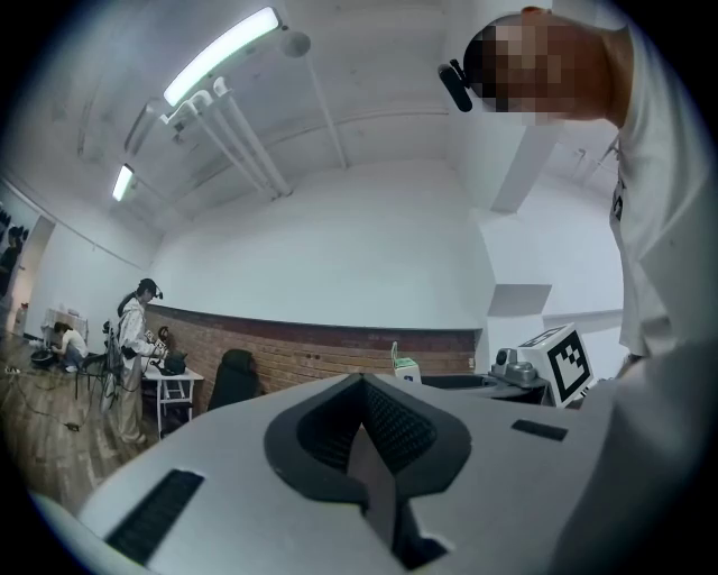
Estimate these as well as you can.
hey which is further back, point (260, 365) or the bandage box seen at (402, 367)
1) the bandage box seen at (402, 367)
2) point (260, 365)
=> 2
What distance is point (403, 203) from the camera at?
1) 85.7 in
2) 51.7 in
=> 2
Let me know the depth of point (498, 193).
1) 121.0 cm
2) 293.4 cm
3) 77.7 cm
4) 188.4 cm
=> 3
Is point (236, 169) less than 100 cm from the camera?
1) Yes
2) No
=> 2
